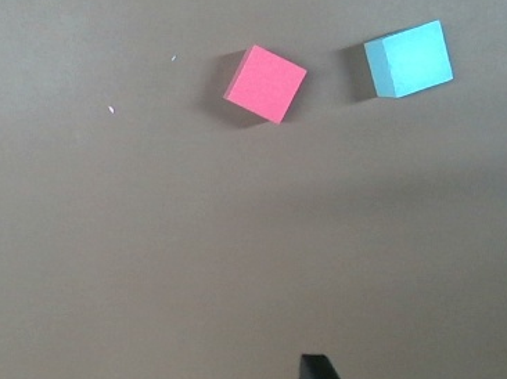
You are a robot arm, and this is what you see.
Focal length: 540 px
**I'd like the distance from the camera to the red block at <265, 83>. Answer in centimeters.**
54.1 cm

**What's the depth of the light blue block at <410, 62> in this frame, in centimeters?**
53.8 cm

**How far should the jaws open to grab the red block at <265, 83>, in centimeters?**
6.2 cm

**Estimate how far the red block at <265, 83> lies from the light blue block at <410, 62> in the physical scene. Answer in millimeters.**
148 mm

